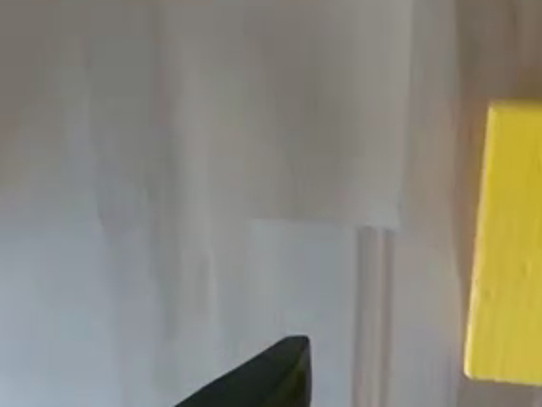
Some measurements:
which is nearer, the point at (225,172) or the yellow bar at (529,238)
Return JSON. -> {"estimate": "yellow bar at (529,238)"}
which is nearer, the point at (312,217) or the point at (78,402)
Return JSON. -> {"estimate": "point at (312,217)"}
which is nearer, the point at (413,274) or the point at (21,309)
Return JSON. -> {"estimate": "point at (413,274)"}
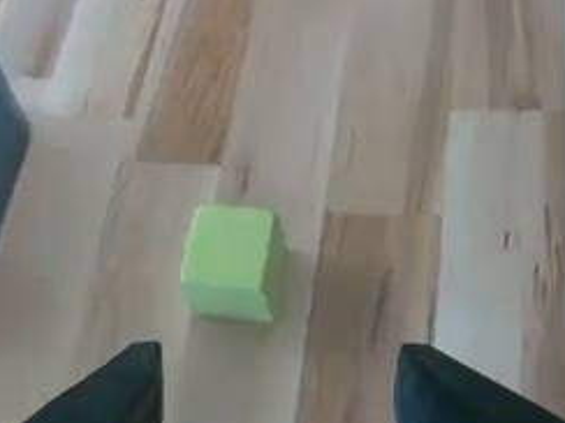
which is nearer, the point at (517,169) or the point at (260,47)
Return JSON. -> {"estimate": "point at (517,169)"}
which is nearer, the point at (267,93) or the green cube at (232,262)
Return JSON. -> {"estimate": "green cube at (232,262)"}
which is nearer, the point at (394,58) or the point at (299,387)
Return JSON. -> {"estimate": "point at (299,387)"}
